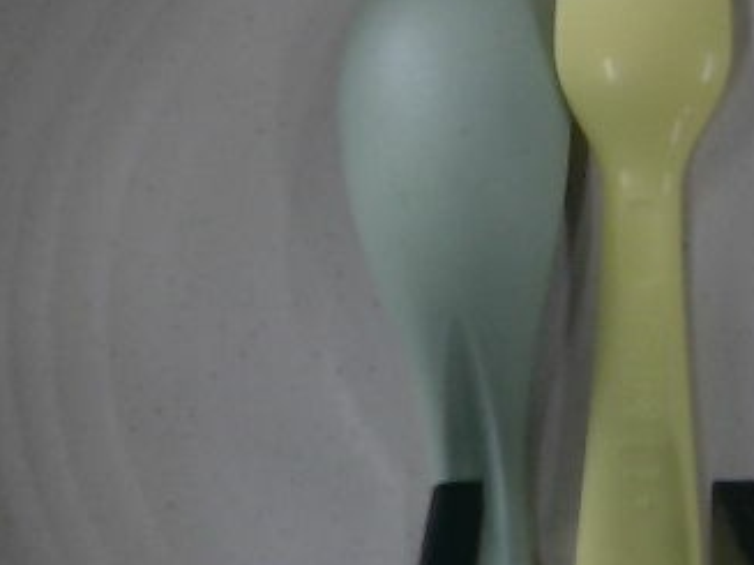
To drag the pale-yellow fork at column 646, row 68 away from the grey-green spoon at column 455, row 137, should I pull it rightward in the picture?
Yes.
If a sheet were pulled sideways across the picture so it covered the grey-green spoon at column 455, row 137 before the pale-yellow fork at column 646, row 68, which side would it come from, left or right?
Left.
